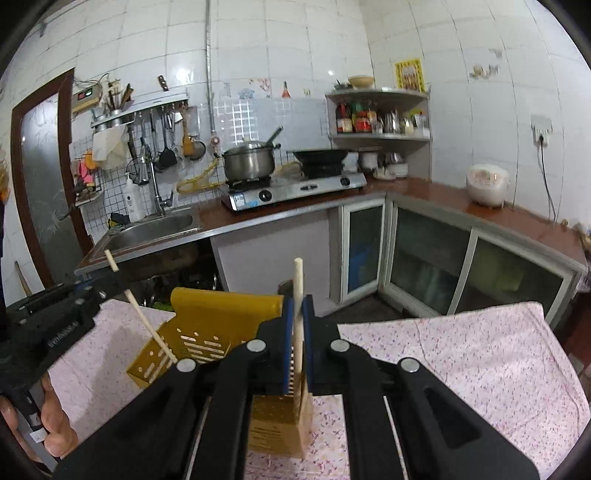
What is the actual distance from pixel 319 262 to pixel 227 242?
510 mm

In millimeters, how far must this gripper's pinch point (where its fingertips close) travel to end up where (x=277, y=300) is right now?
47

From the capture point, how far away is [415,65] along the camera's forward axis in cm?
111.9

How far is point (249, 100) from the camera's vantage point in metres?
1.195

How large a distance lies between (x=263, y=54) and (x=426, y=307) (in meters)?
1.869

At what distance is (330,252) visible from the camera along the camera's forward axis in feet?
3.956

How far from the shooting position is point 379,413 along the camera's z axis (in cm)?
4.4

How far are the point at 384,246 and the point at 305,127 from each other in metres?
0.951

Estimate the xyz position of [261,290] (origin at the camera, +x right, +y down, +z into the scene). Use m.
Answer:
(-0.165, 0.228, 1.068)

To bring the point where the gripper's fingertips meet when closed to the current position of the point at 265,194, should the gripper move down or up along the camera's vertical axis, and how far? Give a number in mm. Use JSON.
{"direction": "up", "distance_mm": 238}

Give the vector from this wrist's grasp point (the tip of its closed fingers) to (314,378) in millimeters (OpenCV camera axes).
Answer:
(5, 8, -64)

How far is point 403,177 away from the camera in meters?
1.525

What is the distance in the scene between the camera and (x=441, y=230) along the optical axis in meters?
0.924

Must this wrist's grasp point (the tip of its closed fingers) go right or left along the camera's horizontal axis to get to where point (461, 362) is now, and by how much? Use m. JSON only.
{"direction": "right", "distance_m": 0.236}

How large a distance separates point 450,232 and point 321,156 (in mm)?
751

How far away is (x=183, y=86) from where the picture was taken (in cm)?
97.6

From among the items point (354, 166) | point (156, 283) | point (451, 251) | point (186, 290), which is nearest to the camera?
point (186, 290)

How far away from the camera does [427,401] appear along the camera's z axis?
0.148ft

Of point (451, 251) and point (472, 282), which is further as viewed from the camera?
point (451, 251)

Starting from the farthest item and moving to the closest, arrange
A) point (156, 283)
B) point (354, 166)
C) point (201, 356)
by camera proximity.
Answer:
1. point (354, 166)
2. point (156, 283)
3. point (201, 356)

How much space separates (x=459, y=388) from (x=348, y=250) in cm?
99.2

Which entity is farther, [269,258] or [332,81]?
[332,81]

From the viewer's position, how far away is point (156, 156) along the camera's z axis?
3.181 ft

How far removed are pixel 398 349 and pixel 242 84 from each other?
1.497 metres

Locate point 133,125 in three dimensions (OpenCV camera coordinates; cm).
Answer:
(-90.7, -65.5, 90.3)

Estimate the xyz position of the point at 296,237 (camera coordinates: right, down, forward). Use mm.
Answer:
(3, -23, 1069)

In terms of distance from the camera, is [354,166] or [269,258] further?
[354,166]
